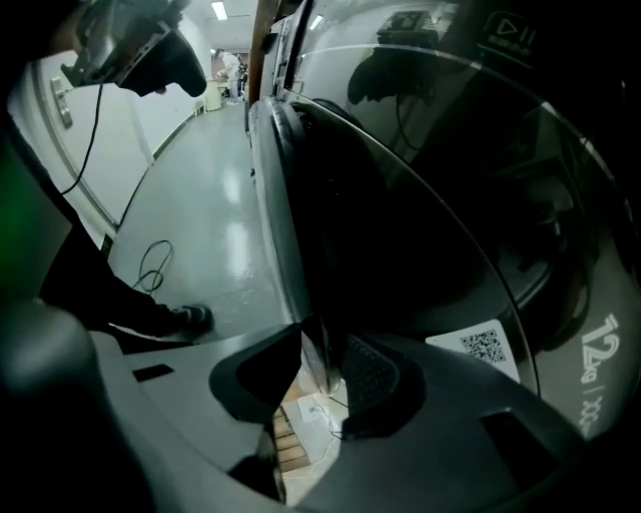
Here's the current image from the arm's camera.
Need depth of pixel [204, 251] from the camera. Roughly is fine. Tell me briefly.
By my estimate, pixel [204, 251] is 24 in from the camera.

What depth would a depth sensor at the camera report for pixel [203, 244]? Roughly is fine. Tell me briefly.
The photo places pixel [203, 244] at a depth of 24 in.

